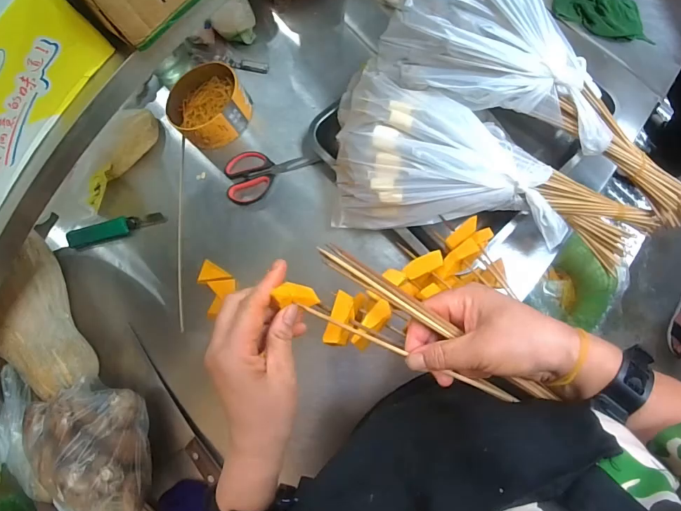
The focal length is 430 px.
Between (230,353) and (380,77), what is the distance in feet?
1.096

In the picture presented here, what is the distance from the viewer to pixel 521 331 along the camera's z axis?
0.872 feet

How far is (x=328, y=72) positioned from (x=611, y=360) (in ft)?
1.891

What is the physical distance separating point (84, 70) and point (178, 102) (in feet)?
0.986

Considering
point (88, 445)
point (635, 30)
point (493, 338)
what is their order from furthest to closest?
point (635, 30), point (88, 445), point (493, 338)

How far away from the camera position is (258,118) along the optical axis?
67.3cm

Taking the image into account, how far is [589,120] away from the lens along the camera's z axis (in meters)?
0.392

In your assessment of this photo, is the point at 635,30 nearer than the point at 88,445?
No

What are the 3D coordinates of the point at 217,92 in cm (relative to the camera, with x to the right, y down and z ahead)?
(-19.7, -25.9, 62.8)

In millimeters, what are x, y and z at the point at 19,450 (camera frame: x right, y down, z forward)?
(-539, 302, 506)

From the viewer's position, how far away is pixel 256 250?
1.953ft

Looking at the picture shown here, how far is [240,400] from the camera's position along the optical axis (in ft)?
0.916

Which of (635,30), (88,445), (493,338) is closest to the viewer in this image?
(493,338)

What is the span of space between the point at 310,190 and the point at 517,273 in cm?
30.3

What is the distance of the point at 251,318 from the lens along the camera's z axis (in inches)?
11.61

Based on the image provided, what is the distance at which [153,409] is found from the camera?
575 millimetres

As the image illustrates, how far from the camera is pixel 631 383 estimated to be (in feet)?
0.811

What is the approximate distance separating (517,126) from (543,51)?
22.5 centimetres

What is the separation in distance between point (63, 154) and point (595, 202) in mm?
578

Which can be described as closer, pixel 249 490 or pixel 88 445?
pixel 249 490

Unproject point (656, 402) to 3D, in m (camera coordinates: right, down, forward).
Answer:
(0.237, 0.107, 0.245)

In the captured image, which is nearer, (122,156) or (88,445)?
(88,445)

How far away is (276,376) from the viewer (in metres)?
0.291
